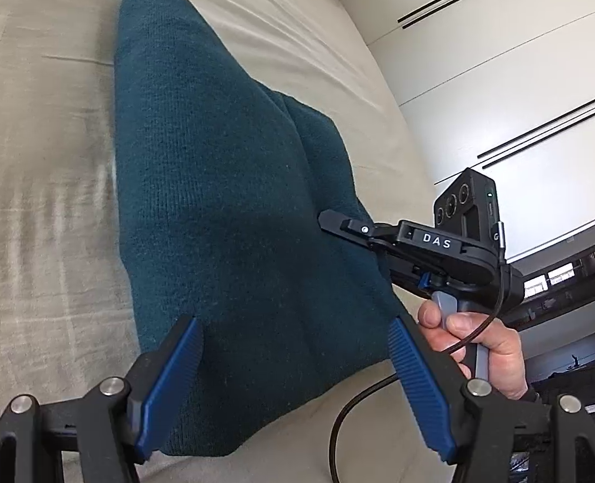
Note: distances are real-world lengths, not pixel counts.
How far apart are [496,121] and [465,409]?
1641mm

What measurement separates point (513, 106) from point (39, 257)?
1.72 metres

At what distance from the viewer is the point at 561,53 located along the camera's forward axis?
3.575 feet

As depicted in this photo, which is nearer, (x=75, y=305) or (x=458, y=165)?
(x=75, y=305)

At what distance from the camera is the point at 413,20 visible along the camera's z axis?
149.0 cm

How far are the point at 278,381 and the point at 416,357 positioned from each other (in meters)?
0.09

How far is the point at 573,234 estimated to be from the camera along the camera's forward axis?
1.18m

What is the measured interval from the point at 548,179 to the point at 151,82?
1.63 metres

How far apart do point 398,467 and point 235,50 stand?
0.45 meters

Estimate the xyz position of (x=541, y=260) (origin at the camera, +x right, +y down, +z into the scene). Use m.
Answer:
(1.165, 0.103, 1.328)

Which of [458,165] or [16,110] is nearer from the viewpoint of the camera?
[16,110]

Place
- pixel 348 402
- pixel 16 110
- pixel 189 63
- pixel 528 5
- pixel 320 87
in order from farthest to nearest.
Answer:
pixel 528 5
pixel 320 87
pixel 348 402
pixel 189 63
pixel 16 110

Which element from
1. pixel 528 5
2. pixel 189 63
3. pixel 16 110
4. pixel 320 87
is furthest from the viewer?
pixel 528 5

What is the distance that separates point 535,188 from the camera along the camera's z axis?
4.139 ft

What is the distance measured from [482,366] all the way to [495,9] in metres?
1.88

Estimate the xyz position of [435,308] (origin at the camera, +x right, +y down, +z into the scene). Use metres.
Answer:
(0.095, 0.047, 0.218)

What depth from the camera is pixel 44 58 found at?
13.7cm

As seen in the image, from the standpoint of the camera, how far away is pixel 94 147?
0.516 feet

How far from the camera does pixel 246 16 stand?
363 millimetres

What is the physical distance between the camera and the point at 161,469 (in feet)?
0.41

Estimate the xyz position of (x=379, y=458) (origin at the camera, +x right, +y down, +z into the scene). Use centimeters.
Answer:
(7.1, 18.8, 24.7)

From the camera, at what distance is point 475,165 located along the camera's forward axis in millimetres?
1397
